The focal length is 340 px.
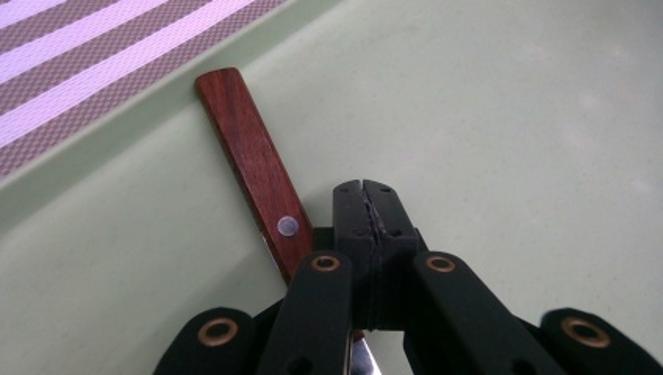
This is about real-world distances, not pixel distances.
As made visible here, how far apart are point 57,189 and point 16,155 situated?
0.023 metres

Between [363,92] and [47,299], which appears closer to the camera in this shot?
[47,299]

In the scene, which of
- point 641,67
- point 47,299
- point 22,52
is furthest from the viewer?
point 641,67

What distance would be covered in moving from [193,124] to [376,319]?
0.092m

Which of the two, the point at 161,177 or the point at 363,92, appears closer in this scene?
the point at 161,177

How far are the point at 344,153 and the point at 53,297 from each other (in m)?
0.099

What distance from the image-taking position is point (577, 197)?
136mm

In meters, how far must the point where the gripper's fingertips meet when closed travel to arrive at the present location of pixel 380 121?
0.042

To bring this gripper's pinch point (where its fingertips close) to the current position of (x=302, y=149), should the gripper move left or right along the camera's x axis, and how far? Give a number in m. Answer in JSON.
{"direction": "left", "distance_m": 0.020}

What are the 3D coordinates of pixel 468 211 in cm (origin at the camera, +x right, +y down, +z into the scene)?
(5.1, 0.9, 12.6)

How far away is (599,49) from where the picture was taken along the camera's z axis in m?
0.175

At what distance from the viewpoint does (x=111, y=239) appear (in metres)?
0.103

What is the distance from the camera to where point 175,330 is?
3.79 inches

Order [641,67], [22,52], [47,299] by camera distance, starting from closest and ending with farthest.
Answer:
1. [47,299]
2. [22,52]
3. [641,67]

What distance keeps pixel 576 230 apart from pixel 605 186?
28 millimetres

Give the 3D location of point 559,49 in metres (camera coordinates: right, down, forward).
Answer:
(0.115, -0.070, 0.170)

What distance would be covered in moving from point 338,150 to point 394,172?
23 millimetres

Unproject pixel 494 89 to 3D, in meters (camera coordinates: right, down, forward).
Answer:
(0.073, -0.044, 0.152)

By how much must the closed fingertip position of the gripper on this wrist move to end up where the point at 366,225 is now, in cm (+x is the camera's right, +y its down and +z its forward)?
(-0.2, 0.1, -3.6)

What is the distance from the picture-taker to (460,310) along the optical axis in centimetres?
5.4

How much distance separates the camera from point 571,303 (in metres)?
0.118

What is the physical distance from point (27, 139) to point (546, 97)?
0.679 ft

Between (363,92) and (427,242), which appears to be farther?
(363,92)

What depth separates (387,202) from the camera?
0.283 ft

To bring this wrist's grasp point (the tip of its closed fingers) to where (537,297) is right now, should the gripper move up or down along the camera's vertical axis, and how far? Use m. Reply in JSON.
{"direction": "down", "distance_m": 0.031}

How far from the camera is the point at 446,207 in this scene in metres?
0.125

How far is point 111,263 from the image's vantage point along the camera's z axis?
0.329 ft
